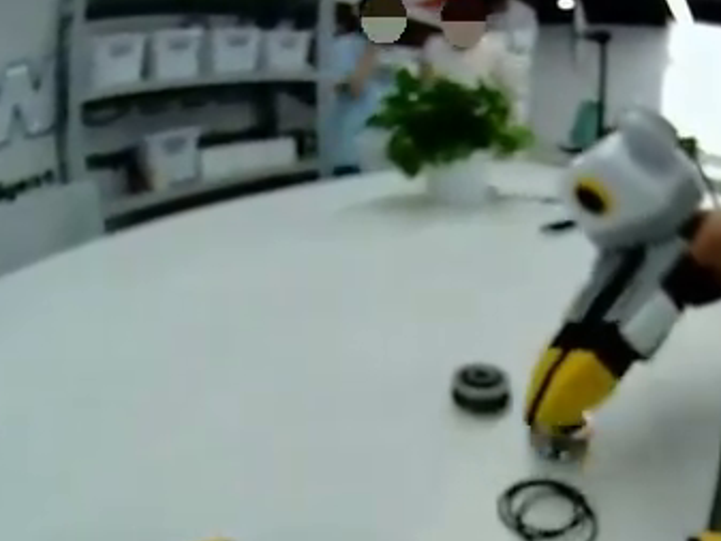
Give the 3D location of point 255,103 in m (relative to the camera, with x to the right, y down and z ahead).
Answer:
(-0.740, -1.127, 2.897)

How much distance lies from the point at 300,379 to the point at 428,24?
3.473m

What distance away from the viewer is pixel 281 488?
9.47 inches

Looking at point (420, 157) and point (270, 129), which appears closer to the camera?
point (420, 157)

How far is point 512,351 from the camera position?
37.1 cm

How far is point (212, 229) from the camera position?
3.008 ft

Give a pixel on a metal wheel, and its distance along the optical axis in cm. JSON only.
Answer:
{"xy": [565, 439], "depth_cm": 23.5}

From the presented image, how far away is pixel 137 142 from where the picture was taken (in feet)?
7.291

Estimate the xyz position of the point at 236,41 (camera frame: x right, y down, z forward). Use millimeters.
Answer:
(-685, -1181, 2093)

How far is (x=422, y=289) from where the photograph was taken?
519 mm

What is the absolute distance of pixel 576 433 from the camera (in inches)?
9.27

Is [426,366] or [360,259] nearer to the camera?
[426,366]

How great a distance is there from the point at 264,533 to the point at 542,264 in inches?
20.10

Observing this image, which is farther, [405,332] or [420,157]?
[420,157]

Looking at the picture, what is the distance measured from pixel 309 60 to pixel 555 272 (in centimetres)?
247.1

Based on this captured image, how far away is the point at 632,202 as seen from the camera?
0.220 metres

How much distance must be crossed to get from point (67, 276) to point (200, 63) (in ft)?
5.854

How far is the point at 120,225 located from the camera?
7.985ft
